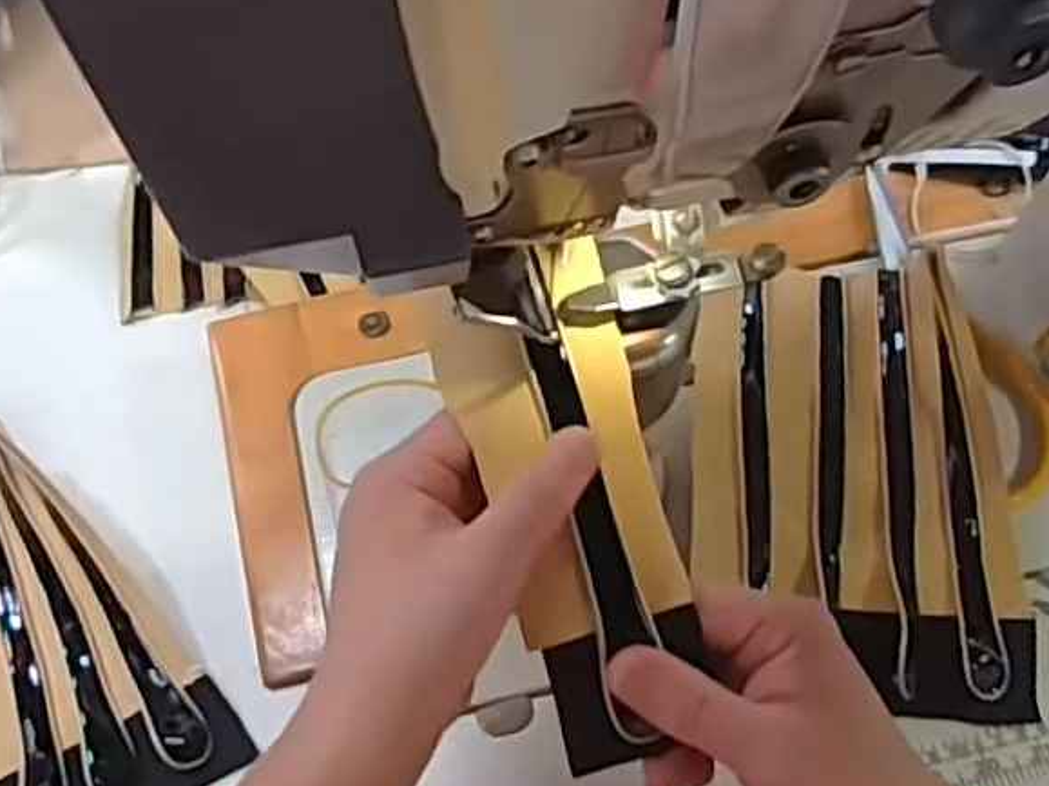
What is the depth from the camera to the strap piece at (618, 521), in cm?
34.5
